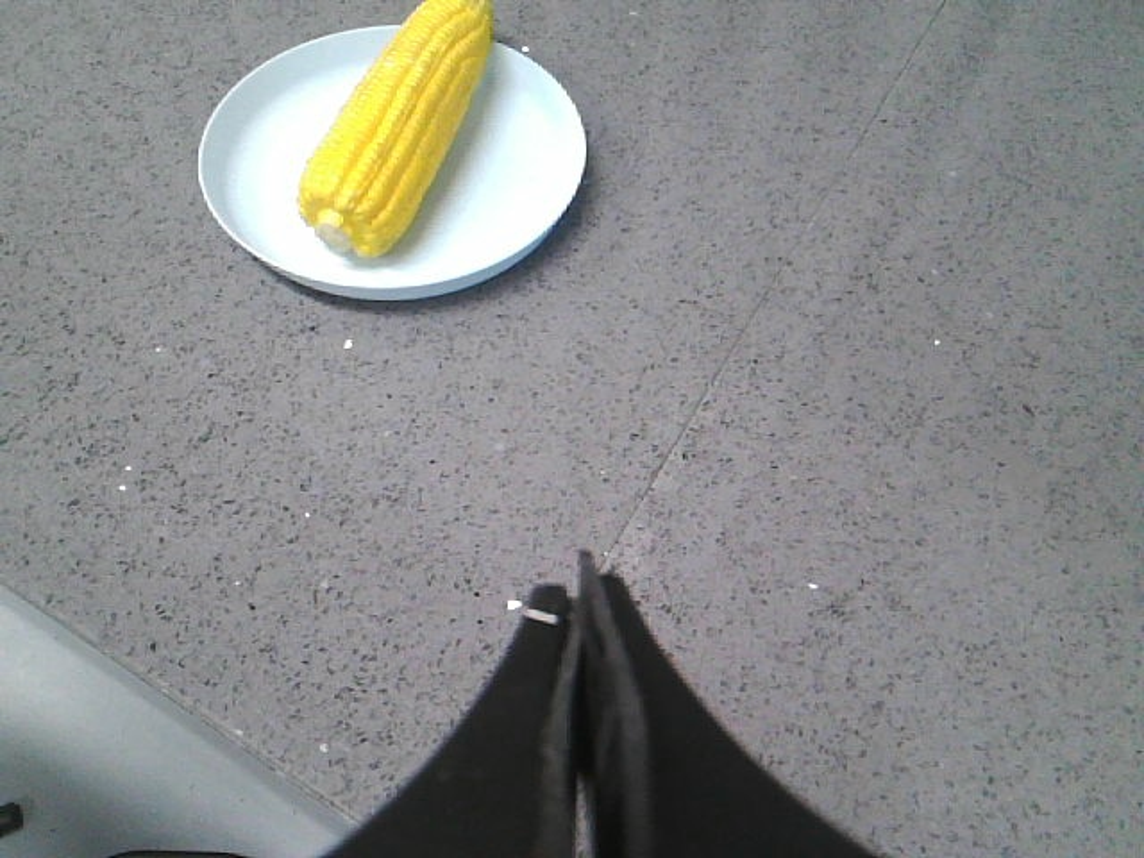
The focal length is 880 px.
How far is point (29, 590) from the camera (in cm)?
32.3
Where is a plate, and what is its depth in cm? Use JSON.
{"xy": [506, 183], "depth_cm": 44.0}
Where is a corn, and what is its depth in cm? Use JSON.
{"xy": [367, 177], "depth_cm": 37.7}
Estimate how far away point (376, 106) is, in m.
0.394
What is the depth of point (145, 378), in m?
0.374
